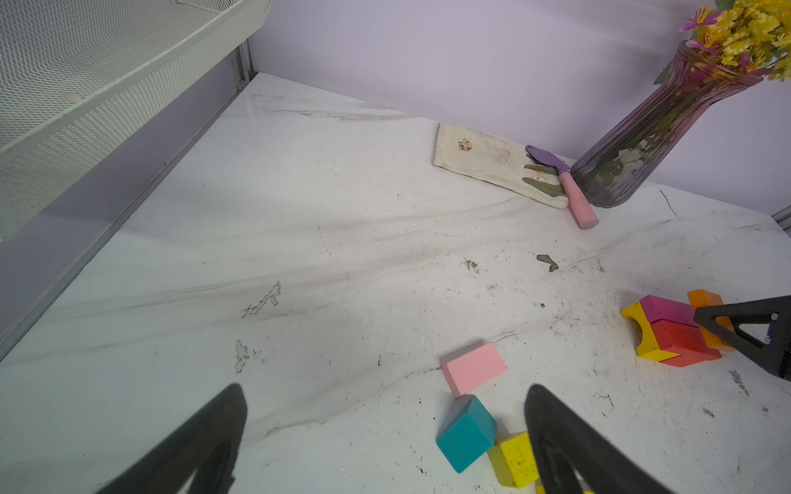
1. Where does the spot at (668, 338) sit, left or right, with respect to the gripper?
Right
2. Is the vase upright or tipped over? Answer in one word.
Upright
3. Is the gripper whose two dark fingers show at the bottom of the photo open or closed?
The gripper is open, with its two fingers spread apart.
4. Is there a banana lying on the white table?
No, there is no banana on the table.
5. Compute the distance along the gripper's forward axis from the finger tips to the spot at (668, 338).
0.170 metres
